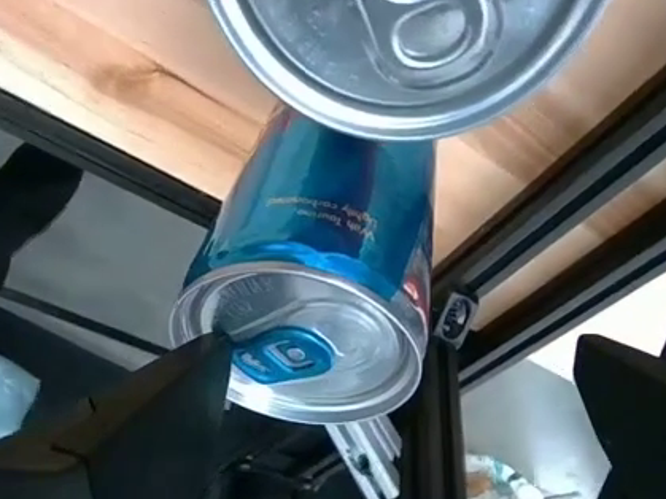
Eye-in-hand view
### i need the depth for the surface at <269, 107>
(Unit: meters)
Around 0.209 m.

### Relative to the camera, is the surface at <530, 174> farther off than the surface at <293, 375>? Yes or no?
Yes

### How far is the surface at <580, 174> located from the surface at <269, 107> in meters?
It's about 0.128 m.

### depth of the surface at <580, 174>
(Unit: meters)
It's 0.202 m away.

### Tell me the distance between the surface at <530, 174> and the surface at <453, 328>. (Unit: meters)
About 0.086 m, straight-line.

